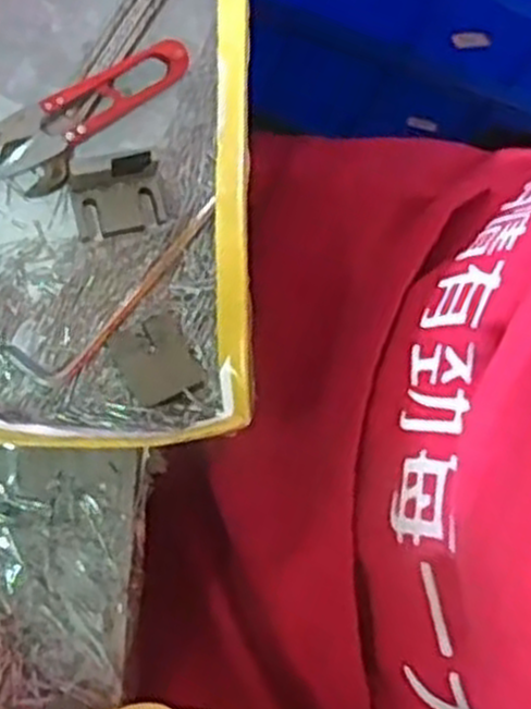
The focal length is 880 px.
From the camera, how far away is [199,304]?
0.40 meters

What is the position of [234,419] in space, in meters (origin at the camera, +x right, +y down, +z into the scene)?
(-0.014, 0.025, 0.364)

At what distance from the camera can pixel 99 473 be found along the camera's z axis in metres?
0.39

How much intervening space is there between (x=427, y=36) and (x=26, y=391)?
69.6 centimetres

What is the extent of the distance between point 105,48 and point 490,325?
0.22 m

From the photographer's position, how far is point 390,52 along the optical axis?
961 millimetres

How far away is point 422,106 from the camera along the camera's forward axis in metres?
1.06

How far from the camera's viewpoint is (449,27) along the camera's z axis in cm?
89.4

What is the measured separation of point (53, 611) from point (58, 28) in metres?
0.27

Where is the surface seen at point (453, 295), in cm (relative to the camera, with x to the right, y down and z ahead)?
(7.8, -2.7, 39.5)

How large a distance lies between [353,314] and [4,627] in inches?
8.73

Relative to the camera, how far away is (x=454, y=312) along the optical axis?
0.39 m

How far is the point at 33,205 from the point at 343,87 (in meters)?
0.74

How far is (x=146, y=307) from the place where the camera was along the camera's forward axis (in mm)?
396

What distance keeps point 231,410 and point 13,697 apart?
141mm

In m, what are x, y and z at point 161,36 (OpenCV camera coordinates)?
(-0.051, -0.159, 0.420)

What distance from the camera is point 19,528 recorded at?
0.38 metres

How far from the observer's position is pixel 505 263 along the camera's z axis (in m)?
0.39
